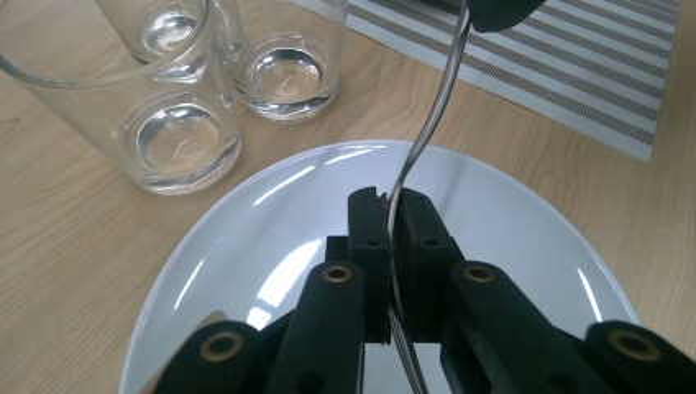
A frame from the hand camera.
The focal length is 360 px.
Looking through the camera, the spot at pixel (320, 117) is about 215 millimeters away.
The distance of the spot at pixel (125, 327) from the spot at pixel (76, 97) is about 99 millimeters.
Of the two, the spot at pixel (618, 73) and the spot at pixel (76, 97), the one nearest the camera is the spot at pixel (76, 97).
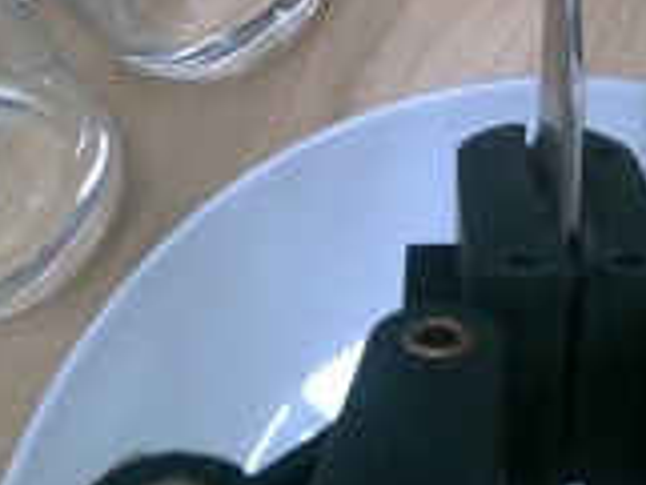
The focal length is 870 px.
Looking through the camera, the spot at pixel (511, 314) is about 77 millimeters away.
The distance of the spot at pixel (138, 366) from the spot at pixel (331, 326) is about 37 millimeters.
